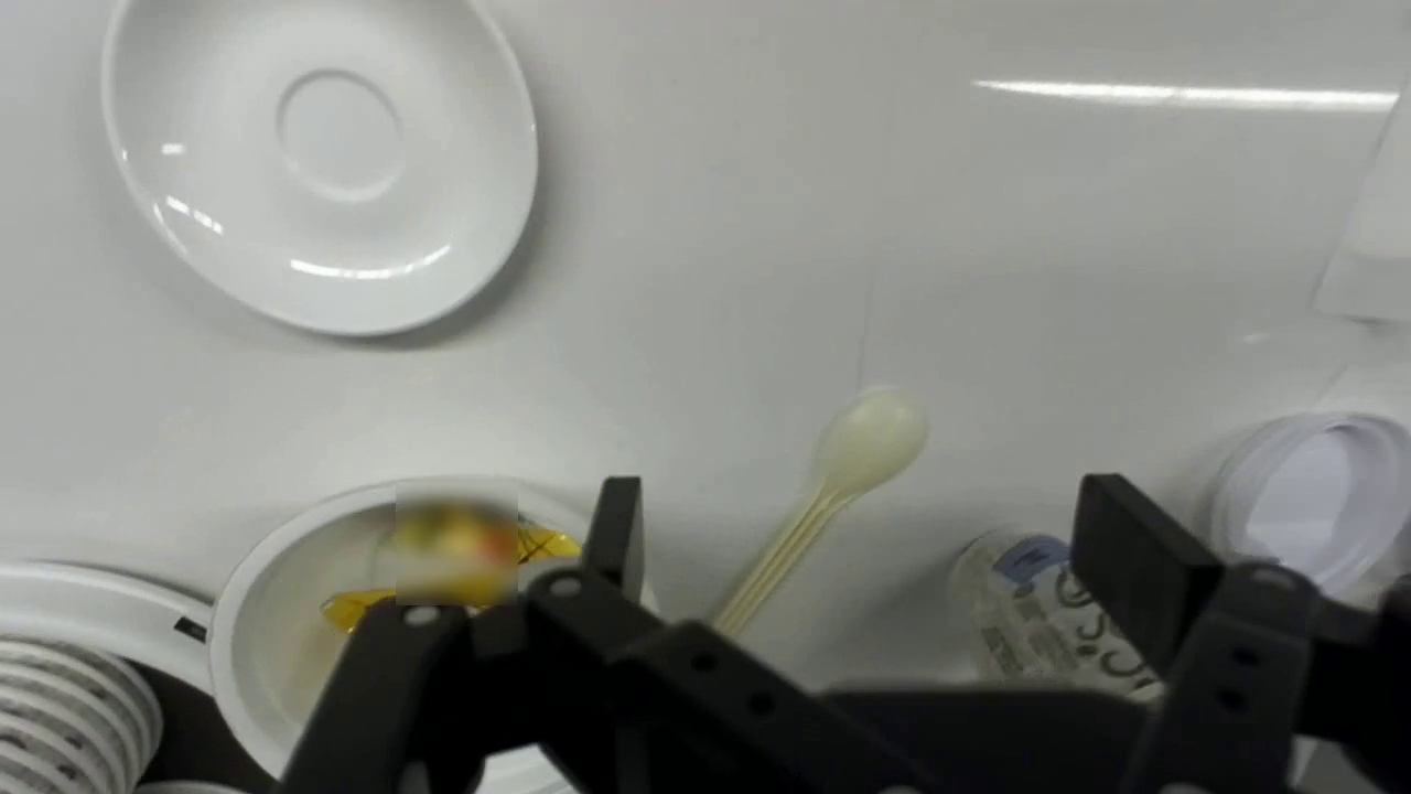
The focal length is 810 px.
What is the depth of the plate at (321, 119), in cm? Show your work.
Physical size ≈ 12.1 cm
Opposite edges: (119, 167), (537, 167)
Apparent size = 537 − 119 = 418 px
Distance = focal length × physical size / apparent size = 810 × 12.1 / 418 = 23.4 cm
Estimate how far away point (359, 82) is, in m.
0.244
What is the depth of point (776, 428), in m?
0.320
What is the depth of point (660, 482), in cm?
32.4
